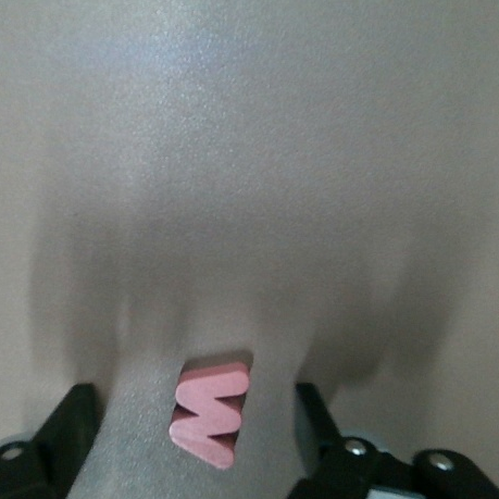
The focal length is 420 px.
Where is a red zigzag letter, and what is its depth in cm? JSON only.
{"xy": [211, 412], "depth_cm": 14.1}
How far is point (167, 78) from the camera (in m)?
0.137
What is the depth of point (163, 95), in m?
0.137
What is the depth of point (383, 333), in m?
0.145
